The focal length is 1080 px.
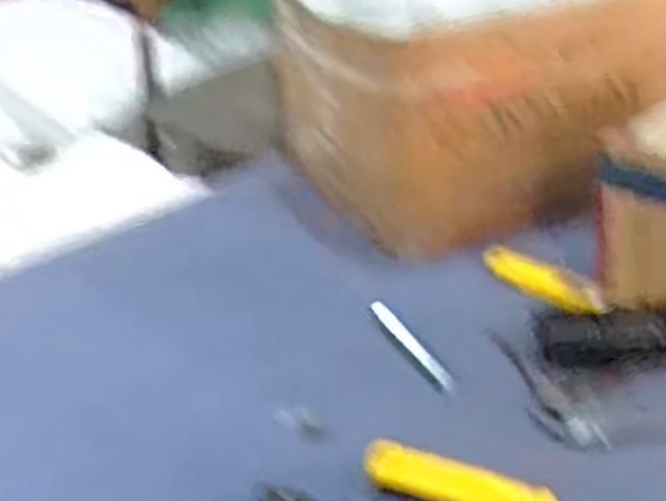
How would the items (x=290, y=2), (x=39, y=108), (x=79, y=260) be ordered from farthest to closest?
(x=39, y=108) → (x=290, y=2) → (x=79, y=260)

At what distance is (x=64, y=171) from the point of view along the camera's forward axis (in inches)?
86.02

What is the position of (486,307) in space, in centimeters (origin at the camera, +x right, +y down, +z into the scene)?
(11.8, 4.4, 83.4)

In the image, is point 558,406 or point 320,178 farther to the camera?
point 320,178

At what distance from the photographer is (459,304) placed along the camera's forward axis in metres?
0.843

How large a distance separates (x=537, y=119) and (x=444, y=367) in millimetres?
252

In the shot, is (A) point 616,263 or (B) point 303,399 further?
(A) point 616,263

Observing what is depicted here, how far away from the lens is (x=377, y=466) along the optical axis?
649 millimetres

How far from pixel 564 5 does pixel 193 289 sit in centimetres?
35.6

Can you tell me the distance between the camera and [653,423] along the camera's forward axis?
726mm

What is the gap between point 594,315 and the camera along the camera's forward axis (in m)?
0.799

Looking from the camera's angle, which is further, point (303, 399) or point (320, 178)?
point (320, 178)

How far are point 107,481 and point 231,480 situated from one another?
0.282 ft

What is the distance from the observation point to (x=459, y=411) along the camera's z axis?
0.721m

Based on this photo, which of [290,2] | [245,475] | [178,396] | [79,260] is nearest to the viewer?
[245,475]

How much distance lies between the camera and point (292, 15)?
96.5 cm

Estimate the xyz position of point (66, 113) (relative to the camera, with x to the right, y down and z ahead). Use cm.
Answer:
(-55.8, -28.7, 227.5)

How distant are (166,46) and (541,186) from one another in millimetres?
1515

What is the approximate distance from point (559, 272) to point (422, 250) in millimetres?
135

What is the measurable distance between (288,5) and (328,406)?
0.407m

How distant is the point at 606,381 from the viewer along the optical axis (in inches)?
29.76

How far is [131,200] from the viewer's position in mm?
1990

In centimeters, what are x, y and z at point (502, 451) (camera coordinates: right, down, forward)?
(11.0, 13.0, 70.1)
